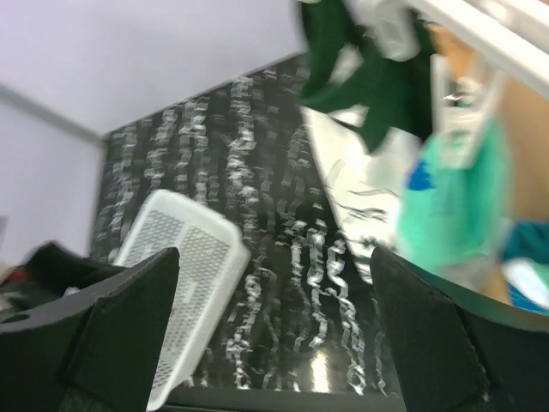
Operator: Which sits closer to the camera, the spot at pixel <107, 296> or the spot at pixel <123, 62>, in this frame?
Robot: That's the spot at pixel <107, 296>.
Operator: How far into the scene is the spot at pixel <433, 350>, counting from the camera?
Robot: It's roughly 88 millimeters from the lens.
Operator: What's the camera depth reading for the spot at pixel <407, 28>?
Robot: Somewhere near 196 millimeters.
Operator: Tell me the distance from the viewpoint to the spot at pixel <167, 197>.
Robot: 680 millimeters, roughly.
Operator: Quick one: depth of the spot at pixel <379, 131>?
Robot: Roughly 248 millimeters.
